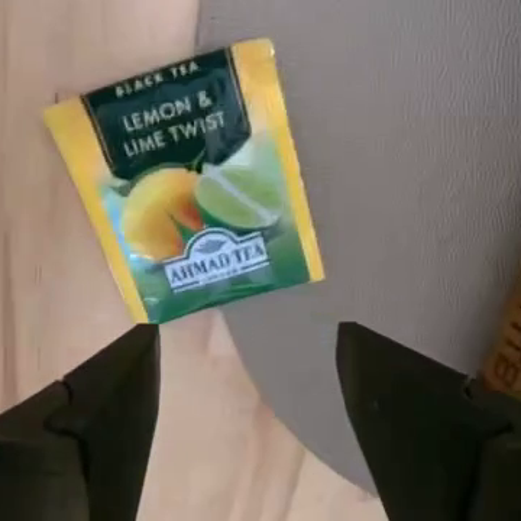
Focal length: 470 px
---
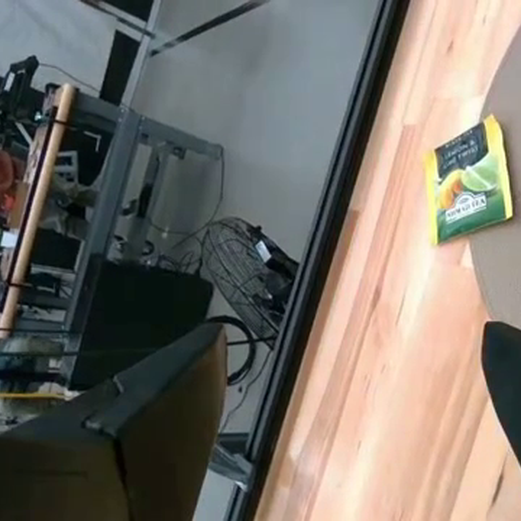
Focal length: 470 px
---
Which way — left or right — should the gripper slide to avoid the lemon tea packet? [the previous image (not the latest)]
right
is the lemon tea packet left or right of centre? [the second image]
right
